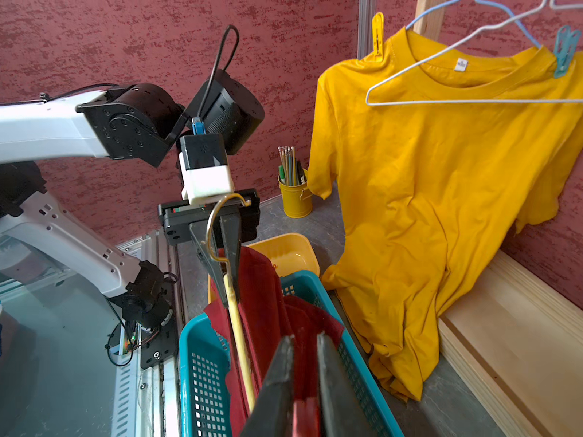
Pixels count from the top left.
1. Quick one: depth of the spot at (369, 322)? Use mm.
Close to 499 mm.
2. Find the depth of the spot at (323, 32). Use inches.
26.7 in or so.
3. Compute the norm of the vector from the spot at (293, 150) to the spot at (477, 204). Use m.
I'd say 0.452 m.
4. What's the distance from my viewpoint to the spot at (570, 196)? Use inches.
Its depth is about 16.1 in.
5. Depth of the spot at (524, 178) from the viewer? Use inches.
Estimated at 14.6 in.
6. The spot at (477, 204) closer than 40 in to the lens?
Yes
